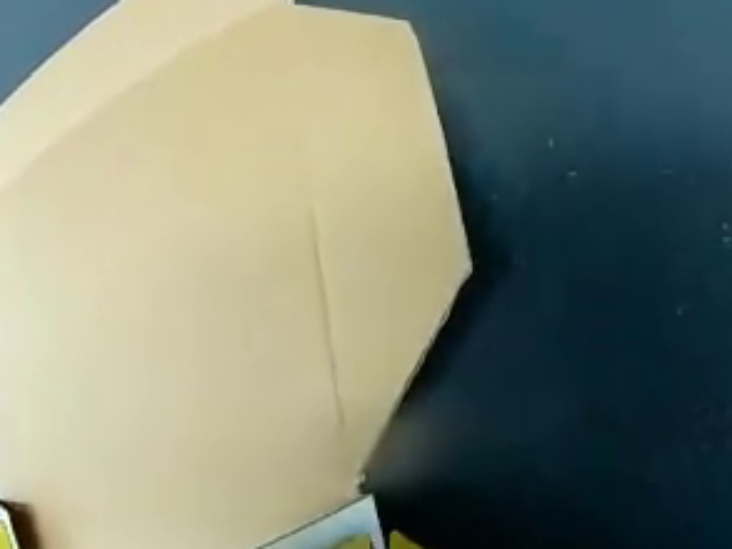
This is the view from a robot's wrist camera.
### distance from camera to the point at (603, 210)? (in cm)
10.8

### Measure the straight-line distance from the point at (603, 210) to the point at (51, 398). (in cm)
18.9

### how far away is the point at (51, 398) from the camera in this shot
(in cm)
16.7

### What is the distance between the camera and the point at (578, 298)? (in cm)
10.8

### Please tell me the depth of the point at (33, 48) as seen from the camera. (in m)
0.218

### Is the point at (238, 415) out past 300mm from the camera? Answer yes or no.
No.

